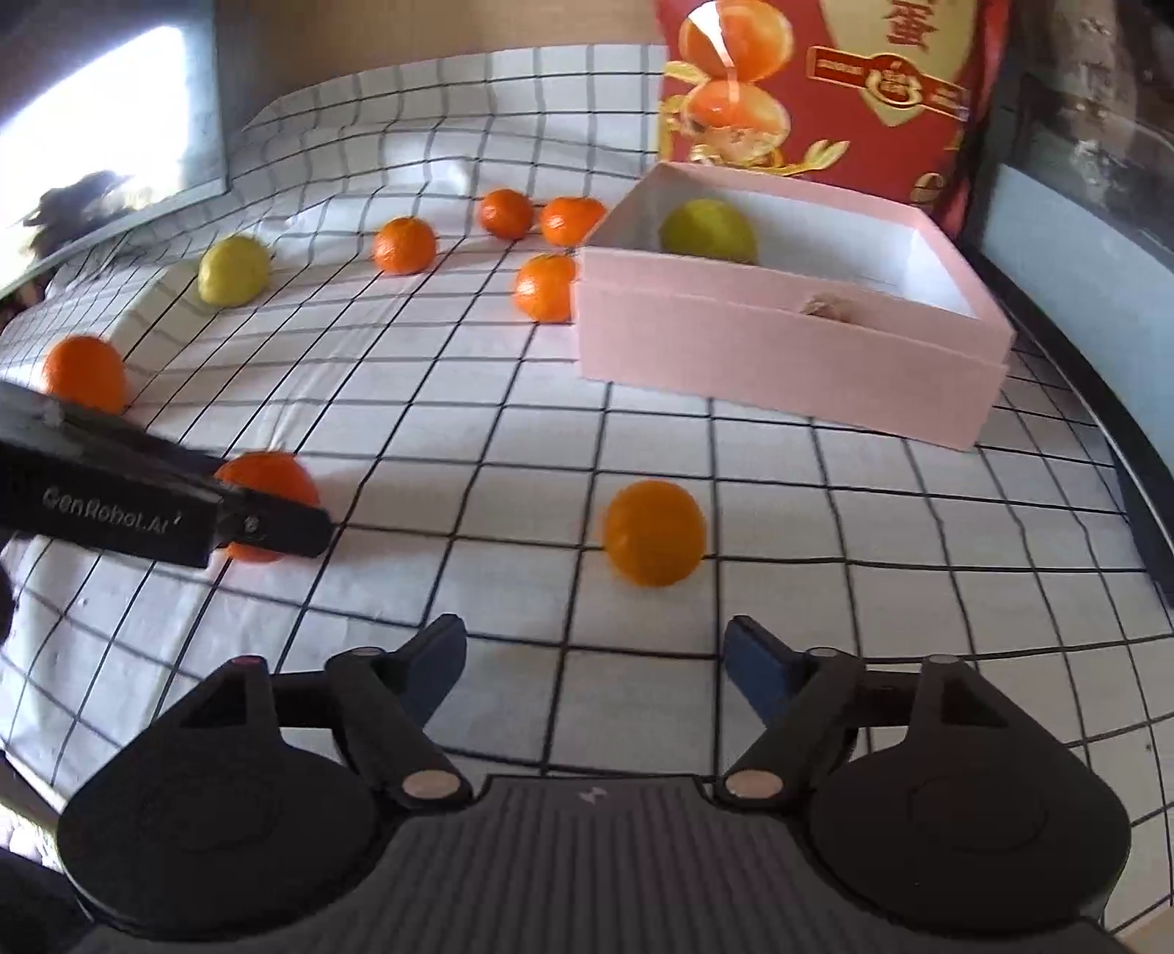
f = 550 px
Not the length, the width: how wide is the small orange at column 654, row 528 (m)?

Close to 0.033 metres.

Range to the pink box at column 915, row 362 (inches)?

Depth: 7.9 inches.

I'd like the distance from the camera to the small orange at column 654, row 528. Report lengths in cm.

16.4 centimetres, roughly.

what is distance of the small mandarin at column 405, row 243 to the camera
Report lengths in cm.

34.7 centimetres from the camera.

